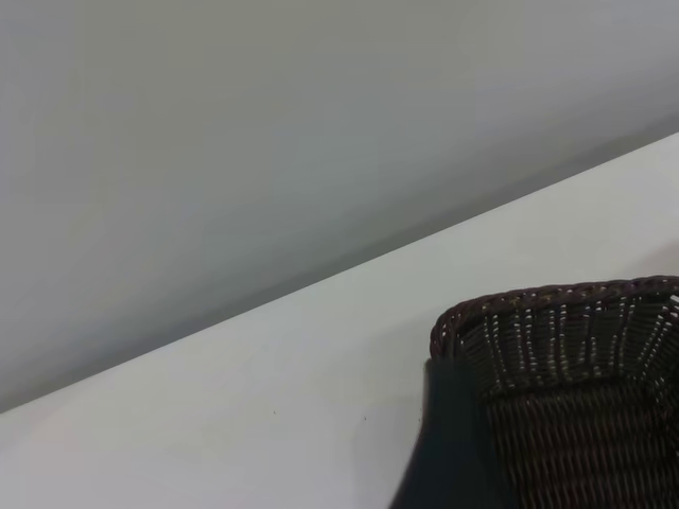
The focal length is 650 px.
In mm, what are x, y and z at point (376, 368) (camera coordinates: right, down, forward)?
(26, 94, 576)

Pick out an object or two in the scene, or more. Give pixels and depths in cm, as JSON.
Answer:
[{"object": "plain grey wall", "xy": [266, 138], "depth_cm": 57.2}]

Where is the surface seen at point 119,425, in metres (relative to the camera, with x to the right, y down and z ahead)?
(-0.204, 0.147, 0.588)

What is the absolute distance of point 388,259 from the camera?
654 millimetres

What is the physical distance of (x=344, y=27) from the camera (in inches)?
20.53

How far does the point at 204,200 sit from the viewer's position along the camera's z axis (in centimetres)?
59.8

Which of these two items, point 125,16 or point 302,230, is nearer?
point 125,16

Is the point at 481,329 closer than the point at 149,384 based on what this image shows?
Yes

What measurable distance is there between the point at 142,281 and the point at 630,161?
509mm

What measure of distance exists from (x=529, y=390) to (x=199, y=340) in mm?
311

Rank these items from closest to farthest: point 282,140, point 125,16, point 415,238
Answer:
1. point 125,16
2. point 282,140
3. point 415,238

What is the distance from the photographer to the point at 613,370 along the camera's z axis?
517 millimetres

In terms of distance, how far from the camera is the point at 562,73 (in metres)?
0.649

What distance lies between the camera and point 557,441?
49.0 centimetres

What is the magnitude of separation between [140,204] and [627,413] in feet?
1.425

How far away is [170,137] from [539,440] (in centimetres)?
37.7

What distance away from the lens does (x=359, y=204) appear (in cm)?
67.7

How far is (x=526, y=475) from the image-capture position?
47.8 centimetres
